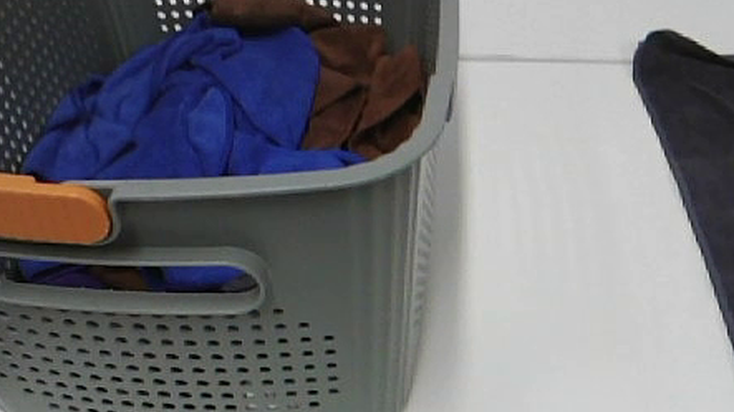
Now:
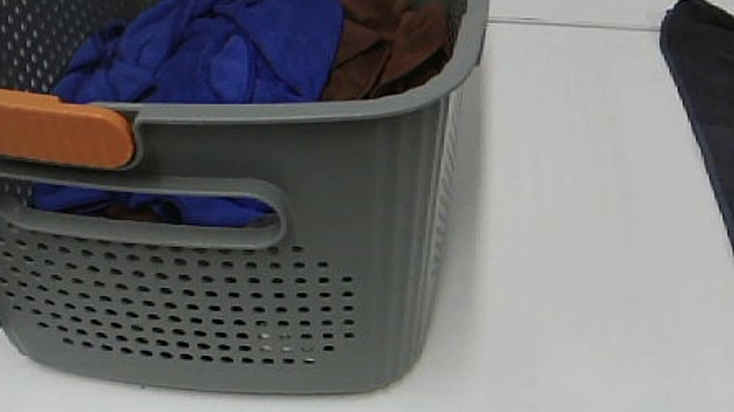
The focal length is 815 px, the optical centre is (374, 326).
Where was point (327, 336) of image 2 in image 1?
[312, 393]
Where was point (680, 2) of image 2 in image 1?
[651, 34]
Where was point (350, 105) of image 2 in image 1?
[323, 175]
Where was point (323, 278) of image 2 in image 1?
[305, 338]
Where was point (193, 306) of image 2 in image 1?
[176, 369]
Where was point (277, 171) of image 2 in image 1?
[254, 239]
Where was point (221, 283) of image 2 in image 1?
[204, 347]
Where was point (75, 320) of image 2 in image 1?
[60, 385]
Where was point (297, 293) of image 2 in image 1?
[280, 353]
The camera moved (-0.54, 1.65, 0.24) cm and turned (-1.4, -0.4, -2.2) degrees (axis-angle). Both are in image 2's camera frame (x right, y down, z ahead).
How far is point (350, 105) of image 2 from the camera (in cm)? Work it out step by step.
Same point in image 1: (323, 175)
Lens distortion: small
Without the rotation = (323, 175) rotated by (1.4, 0.4, 2.2) degrees = (335, 153)
Disparity in y = 153 - 105 = 48 px
Pixels from centre = 153 - 326 = -173 px
Depth = (focal length * move down - pixels from centre * move ahead) / disparity = (815 * 1.65 - (-173) * 0.24) / 48 = (1344.75 - (-41.52)) / 48 = 1386.27 / 48 = 28.9 cm
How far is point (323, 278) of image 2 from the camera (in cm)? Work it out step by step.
Same point in image 1: (305, 338)
Lens distortion: small
Without the rotation = (305, 338) rotated by (1.4, 0.4, 2.2) degrees = (311, 316)
Disparity in y = 316 - 278 = 38 px
Pixels from centre = 316 - 326 = -10 px
Depth = (focal length * move down - pixels from centre * move ahead) / disparity = (815 * 1.65 - (-10) * 0.24) / 38 = (1344.75 - (-2.4)) / 38 = 1347.15 / 38 = 35.5 cm
